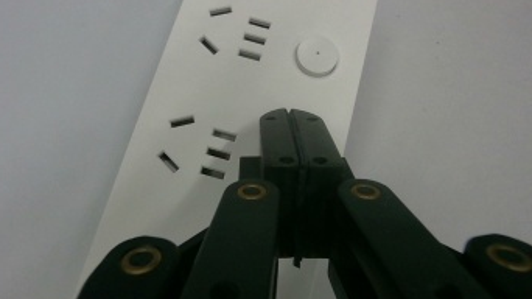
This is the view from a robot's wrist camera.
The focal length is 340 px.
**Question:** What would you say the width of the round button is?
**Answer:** 1.5 cm

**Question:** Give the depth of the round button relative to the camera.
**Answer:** 11.7 cm

